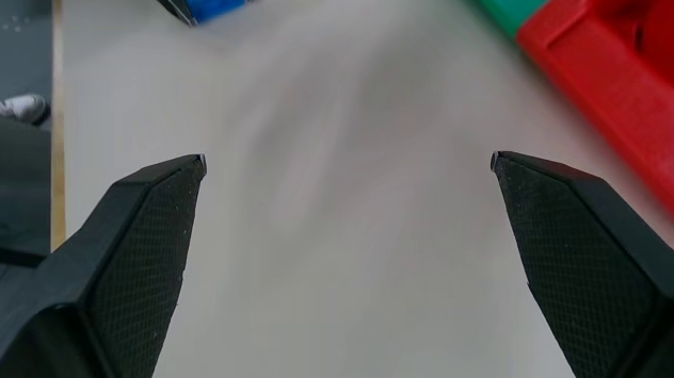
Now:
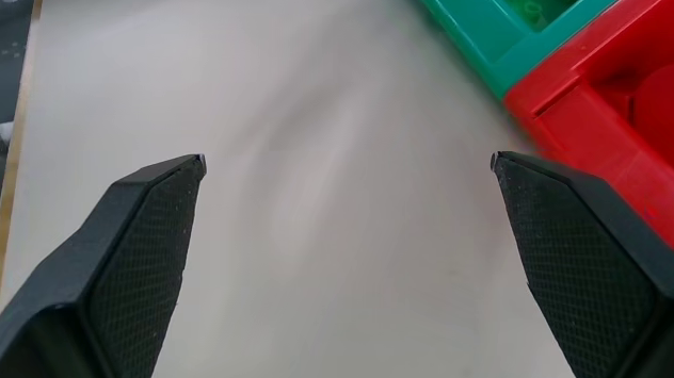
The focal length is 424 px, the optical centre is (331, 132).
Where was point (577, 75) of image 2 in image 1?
[586, 7]
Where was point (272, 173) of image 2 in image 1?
[300, 114]
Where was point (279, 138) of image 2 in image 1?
[305, 84]
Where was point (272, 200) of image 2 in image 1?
[303, 139]
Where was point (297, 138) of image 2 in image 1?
[321, 83]
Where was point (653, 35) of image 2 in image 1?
out of view
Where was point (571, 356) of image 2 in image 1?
on the gripper
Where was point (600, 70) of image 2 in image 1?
[609, 2]
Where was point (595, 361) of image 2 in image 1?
on the gripper
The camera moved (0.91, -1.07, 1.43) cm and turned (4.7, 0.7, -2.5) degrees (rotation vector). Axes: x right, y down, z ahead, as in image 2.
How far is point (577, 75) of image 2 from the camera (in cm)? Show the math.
Match in image 1: (586, 7)
Lens distortion: small
With the camera's turn undone = (586, 7) rotated by (-4.7, -0.7, 2.5) degrees = (578, 55)
Parallax in y = 55 − 75 = -20 px
Pixels from centre = 55 − 132 = -77 px
Depth = (focal length × move down − pixels from centre × move ahead) ÷ parallax = (424 × (-1.07) − (-77) × 1.43) ÷ (-20) = (-453.68 − (-110.11)) ÷ (-20) = -343.57 ÷ (-20) = 17.2 cm
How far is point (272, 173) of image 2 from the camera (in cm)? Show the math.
Match in image 1: (300, 114)
Lens distortion: small
With the camera's turn undone = (300, 114) rotated by (-4.7, -0.7, 2.5) degrees = (295, 147)
Parallax in y = 147 − 173 = -26 px
Pixels from centre = 147 − 132 = 15 px
Depth = (focal length × move down − pixels from centre × move ahead) ÷ parallax = (424 × (-1.07) − 15 × 1.43) ÷ (-26) = (-453.68 − 21.45) ÷ (-26) = -475.13 ÷ (-26) = 18.3 cm
